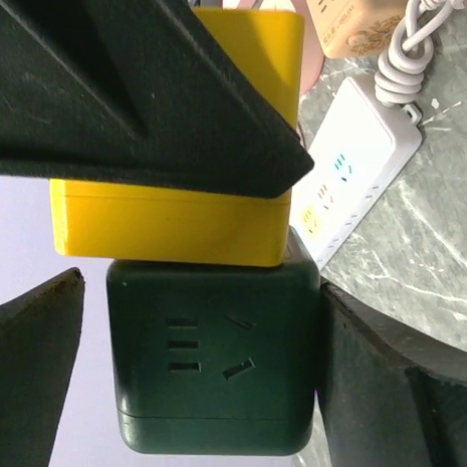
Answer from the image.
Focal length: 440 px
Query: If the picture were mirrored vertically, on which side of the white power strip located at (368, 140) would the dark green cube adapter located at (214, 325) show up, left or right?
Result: left
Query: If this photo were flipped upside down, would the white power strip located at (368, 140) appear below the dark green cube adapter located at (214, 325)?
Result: yes
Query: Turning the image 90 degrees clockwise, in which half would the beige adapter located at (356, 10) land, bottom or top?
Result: bottom
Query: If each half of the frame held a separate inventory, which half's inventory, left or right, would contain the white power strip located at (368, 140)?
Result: right
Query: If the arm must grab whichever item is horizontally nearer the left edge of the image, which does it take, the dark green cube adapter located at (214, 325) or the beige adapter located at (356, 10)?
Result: the dark green cube adapter
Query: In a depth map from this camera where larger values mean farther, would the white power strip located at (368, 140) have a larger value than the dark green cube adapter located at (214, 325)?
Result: yes
